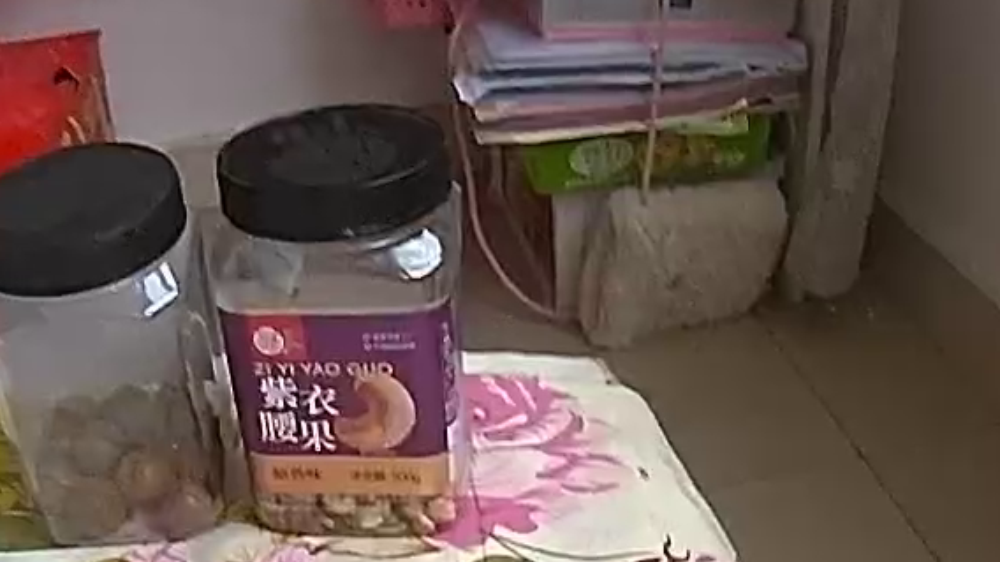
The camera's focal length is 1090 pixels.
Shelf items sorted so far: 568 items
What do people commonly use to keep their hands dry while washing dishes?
Rubber gloves
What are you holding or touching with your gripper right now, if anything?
Nothing that can be seen
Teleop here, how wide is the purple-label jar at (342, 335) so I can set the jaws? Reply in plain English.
The breadth of the purple-label jar at (342, 335) is about 94 millimeters.
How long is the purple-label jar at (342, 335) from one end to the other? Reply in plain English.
Tip to tip, the purple-label jar at (342, 335) measures about 185 millimeters.
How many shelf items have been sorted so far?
So far, 568 items have been sorted.
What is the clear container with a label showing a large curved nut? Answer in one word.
Jar
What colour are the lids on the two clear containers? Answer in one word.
Black
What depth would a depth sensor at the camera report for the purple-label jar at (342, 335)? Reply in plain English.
The purple-label jar at (342, 335) sits 419 millimeters from the camera.
